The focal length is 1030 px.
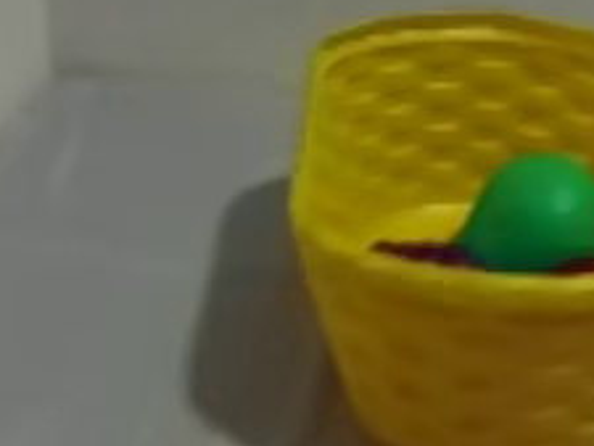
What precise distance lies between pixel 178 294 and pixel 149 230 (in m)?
0.066

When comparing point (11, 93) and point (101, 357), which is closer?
point (101, 357)

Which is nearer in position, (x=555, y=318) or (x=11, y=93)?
(x=555, y=318)

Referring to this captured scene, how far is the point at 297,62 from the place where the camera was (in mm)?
757

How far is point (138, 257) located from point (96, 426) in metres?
0.134

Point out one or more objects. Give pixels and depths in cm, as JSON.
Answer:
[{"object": "basket", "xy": [526, 354], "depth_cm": 35.3}, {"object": "green toy fruit", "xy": [537, 207], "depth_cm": 49.1}]

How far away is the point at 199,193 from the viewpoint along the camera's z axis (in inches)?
24.38

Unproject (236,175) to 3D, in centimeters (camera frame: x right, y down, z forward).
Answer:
(-3.8, -2.9, 63.5)

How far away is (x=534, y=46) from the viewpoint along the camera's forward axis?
1.826ft

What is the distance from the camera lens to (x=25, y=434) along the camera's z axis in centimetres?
44.8

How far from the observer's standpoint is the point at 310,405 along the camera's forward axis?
1.489 feet

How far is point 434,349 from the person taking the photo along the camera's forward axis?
1.184 feet

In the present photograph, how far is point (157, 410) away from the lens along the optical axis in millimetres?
458

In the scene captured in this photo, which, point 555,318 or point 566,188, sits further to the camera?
point 566,188

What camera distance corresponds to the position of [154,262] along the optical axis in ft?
1.833

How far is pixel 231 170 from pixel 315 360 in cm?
19.3

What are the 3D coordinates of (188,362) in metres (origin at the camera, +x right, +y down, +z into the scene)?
(-0.052, 0.067, 0.485)

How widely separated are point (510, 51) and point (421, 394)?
253 mm
